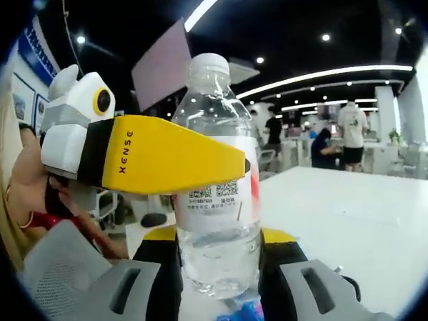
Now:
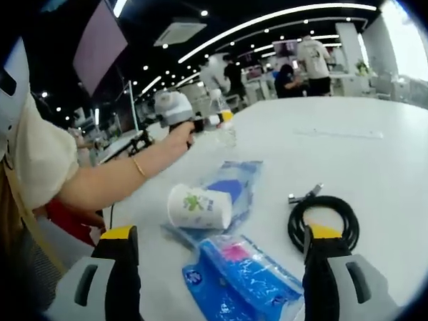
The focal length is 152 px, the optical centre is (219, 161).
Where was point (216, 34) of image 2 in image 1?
[266, 83]
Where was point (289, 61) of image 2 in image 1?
[328, 124]
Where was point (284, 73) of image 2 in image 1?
[322, 137]
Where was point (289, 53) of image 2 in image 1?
[330, 117]
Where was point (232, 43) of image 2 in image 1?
[278, 96]
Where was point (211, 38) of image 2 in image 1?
[260, 86]
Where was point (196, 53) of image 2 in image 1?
[244, 97]
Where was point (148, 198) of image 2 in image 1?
hidden
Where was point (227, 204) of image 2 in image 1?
hidden
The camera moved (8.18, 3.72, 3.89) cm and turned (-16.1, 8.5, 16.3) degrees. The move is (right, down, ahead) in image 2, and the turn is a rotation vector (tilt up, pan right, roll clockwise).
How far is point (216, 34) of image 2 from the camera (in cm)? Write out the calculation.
In image 1: (266, 83)
Lens distortion: too large to triangulate
Depth ≈ 308.0 cm
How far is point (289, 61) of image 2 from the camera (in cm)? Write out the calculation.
In image 1: (328, 124)
Lens distortion: too large to triangulate
Depth ≈ 232.8 cm
